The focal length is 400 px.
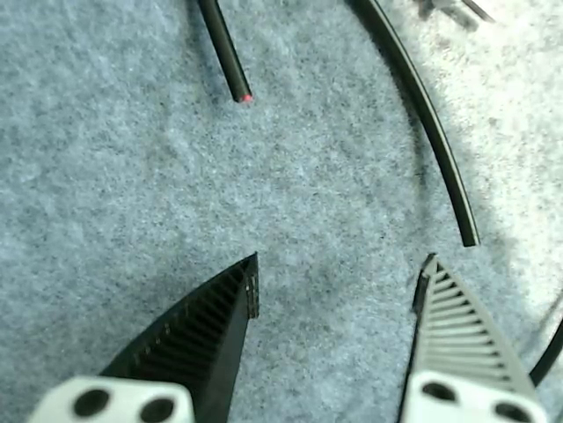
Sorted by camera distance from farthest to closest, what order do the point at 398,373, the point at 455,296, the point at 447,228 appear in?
1. the point at 398,373
2. the point at 447,228
3. the point at 455,296

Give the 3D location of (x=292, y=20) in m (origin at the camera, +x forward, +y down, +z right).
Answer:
(0.120, -0.057, 0.003)

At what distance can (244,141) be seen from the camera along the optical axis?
13.1cm

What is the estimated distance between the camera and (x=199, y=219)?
0.455 feet

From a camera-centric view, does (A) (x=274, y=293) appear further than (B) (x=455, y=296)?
Yes

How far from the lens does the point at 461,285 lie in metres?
0.107

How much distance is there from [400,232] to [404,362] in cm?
6.1

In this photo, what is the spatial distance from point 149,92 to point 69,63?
2.4 centimetres

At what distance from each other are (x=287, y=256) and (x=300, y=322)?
30 mm

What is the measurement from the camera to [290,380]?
16.8cm

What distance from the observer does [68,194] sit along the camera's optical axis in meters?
0.131

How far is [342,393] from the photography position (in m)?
0.173

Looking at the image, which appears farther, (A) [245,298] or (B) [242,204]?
(B) [242,204]

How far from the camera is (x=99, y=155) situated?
0.128m

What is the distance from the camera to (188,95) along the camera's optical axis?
0.124 metres

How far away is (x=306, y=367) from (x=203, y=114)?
0.361 feet

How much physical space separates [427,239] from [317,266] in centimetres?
4.3

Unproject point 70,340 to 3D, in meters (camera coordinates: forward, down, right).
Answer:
(0.151, 0.049, -0.080)

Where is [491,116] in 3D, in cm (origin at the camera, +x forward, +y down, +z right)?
(13.6, -3.2, 7.2)

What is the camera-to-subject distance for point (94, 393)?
0.236 ft

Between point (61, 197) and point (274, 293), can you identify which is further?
point (274, 293)

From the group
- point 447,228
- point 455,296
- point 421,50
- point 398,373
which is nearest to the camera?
point 455,296

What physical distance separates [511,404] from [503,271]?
0.101 meters
